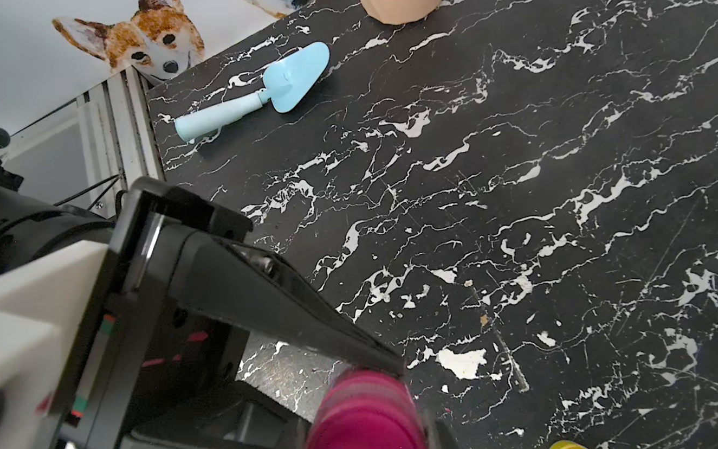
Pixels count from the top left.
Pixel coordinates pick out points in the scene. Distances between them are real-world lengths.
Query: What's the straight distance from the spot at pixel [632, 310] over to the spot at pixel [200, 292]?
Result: 33.6 cm.
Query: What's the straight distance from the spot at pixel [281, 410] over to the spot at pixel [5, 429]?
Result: 10.6 cm.
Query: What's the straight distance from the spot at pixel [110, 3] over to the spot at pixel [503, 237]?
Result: 52.2 cm.
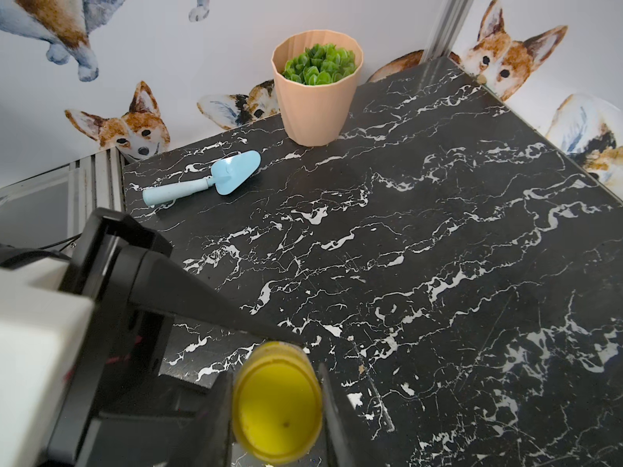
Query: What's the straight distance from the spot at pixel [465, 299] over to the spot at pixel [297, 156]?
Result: 31.6 cm.
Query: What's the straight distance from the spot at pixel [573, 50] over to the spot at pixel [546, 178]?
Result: 18.9 cm.
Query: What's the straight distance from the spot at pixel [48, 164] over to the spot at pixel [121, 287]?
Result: 55.2 cm.
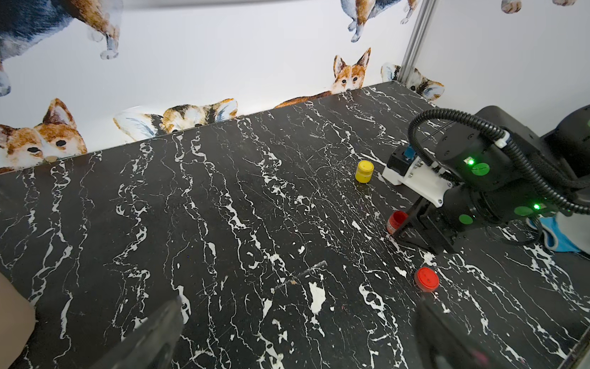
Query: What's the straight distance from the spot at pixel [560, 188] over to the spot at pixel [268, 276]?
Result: 34.7 cm.
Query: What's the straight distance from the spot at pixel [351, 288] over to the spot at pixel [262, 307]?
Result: 13.4 cm.
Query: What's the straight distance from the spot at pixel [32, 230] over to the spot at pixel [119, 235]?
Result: 14.0 cm.
